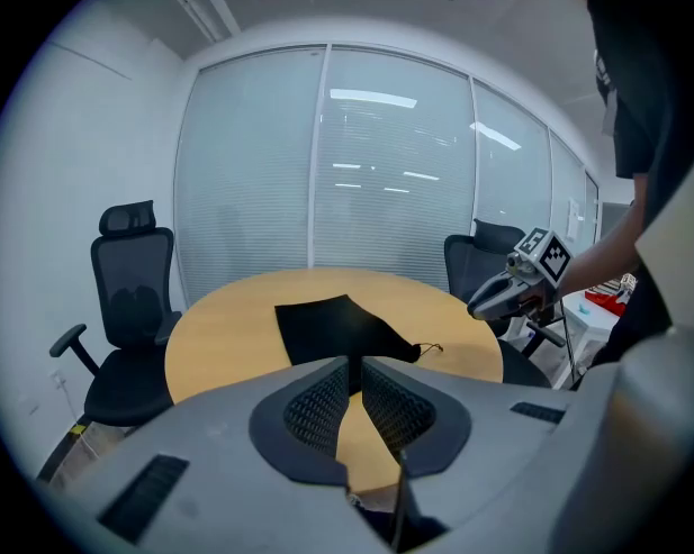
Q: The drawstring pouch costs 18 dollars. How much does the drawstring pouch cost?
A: The drawstring pouch costs 18 dollars.
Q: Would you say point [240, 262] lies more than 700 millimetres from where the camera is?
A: Yes.
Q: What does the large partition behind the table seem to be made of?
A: It seems to be made of glass panels set in a frame.
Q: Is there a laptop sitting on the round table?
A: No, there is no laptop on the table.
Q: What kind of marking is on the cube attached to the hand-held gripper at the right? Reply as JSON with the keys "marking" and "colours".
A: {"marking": "square fiducial marker", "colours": ["black", "white"]}
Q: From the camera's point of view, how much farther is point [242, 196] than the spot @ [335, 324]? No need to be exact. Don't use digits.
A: Four hundred eighty-six millimetres.
